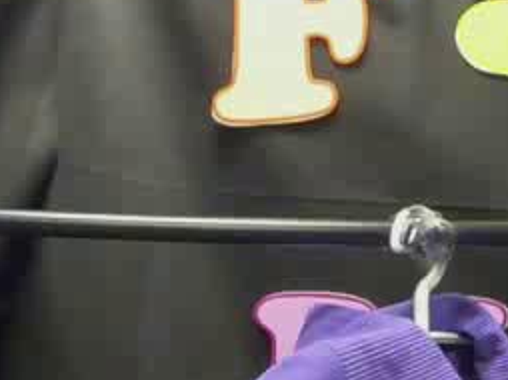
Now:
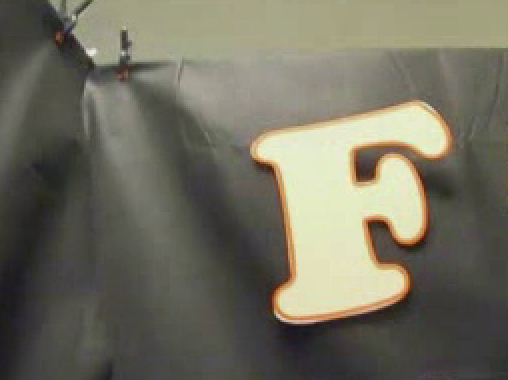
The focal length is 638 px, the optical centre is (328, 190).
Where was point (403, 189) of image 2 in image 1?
[348, 11]
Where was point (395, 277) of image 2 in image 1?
[325, 92]
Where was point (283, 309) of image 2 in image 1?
[219, 110]
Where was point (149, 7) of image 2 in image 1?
out of view
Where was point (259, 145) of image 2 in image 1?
out of view
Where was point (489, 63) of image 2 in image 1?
out of view
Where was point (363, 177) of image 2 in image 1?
out of view
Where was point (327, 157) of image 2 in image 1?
out of view
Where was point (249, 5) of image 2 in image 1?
out of view
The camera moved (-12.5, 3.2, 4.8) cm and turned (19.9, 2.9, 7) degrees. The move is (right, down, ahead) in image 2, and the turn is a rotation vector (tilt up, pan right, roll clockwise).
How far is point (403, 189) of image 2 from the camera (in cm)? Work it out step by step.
Same point in image 1: (348, 11)
Lens distortion: too large to triangulate
Depth by eye ≈ 80.9 cm
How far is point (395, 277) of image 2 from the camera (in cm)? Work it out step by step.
Same point in image 1: (325, 92)
Lens distortion: too large to triangulate
Depth by eye ≈ 74.3 cm
